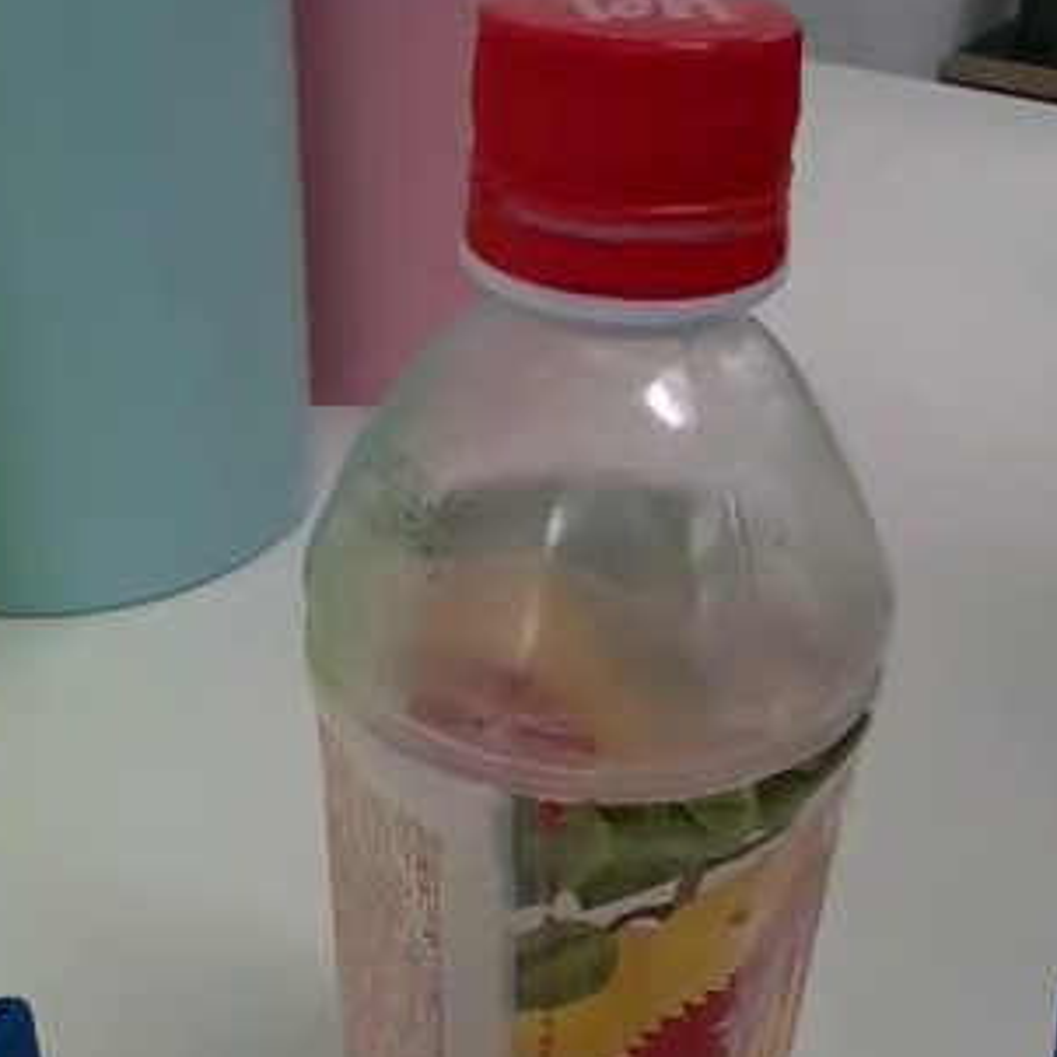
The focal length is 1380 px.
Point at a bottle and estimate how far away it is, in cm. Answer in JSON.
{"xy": [600, 719], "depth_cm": 13.4}
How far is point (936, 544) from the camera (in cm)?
45.0
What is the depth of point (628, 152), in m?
0.116
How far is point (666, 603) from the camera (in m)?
0.131
